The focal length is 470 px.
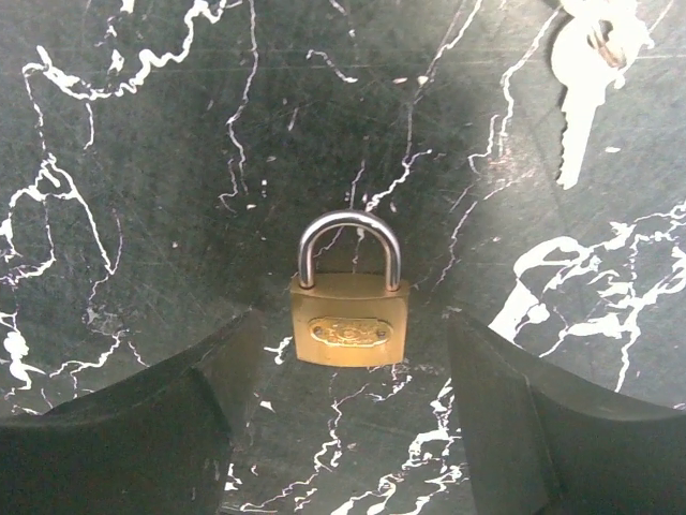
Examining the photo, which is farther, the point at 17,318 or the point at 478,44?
the point at 17,318

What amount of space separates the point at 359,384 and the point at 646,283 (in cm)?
10.7

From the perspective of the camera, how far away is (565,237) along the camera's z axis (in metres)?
0.137

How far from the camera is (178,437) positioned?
8.1cm

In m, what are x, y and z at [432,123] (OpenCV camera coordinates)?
(0.023, -0.034, 0.119)

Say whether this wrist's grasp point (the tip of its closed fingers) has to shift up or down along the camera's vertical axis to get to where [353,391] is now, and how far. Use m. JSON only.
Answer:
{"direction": "down", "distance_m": 0.033}

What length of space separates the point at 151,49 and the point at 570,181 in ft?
0.371

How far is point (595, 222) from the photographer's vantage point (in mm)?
133

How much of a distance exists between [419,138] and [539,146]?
0.032 metres

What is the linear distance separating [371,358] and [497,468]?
0.213 ft

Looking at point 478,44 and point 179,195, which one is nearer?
point 478,44

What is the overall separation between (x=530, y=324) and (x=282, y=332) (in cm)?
8.7

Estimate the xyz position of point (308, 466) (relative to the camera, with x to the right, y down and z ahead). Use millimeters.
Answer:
(-16, 99, 220)

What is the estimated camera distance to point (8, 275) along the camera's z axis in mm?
158

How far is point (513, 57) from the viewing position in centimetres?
10.8

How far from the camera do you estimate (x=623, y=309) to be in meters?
0.152

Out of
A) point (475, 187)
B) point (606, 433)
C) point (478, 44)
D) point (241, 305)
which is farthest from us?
point (241, 305)

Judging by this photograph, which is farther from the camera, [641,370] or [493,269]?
[641,370]

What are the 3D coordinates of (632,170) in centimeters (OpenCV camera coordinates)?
(7.9, -2.4, 12.3)

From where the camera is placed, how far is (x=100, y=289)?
160 mm

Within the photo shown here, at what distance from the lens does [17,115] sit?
125 mm

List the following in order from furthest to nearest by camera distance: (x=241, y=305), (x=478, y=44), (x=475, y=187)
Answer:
1. (x=241, y=305)
2. (x=475, y=187)
3. (x=478, y=44)

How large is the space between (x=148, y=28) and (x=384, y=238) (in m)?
0.080

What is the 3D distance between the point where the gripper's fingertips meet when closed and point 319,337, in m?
0.012

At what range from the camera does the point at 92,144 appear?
0.128 meters

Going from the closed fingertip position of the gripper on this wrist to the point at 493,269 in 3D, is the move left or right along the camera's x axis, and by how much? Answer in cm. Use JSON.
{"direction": "right", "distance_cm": 4.4}

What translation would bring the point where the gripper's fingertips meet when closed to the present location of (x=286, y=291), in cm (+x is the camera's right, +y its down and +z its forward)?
(-2.2, -0.9, 0.7)
